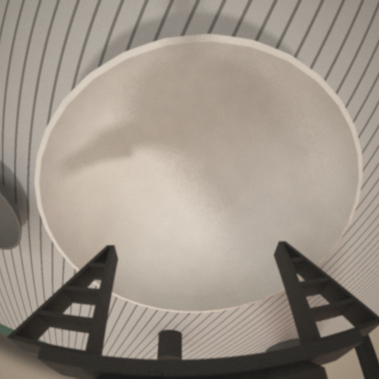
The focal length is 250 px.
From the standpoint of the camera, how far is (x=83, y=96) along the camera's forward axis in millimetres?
102

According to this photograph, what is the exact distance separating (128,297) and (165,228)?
0.07 metres

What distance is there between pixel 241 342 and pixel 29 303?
38.1cm

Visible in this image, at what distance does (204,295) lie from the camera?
0.20 meters

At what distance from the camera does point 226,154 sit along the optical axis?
175mm

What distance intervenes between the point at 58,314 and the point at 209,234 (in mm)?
152

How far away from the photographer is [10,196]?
0.17 metres

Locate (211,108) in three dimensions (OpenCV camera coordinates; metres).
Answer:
(0.014, -0.052, 0.154)

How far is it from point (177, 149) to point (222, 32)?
8.6cm

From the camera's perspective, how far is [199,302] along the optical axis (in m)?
0.19

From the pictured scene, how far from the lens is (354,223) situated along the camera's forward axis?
0.23m

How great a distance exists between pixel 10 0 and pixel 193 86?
0.492 feet

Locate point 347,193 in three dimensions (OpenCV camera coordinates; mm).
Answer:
(101, 2, 134)

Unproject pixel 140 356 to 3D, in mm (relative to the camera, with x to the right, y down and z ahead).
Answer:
(-99, 353, 428)

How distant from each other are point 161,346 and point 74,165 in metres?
0.31

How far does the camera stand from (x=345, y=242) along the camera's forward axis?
243 millimetres

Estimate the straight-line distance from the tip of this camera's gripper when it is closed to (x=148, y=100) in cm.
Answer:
9.2

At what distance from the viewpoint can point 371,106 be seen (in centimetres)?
15.6

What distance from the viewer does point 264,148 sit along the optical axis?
170 mm
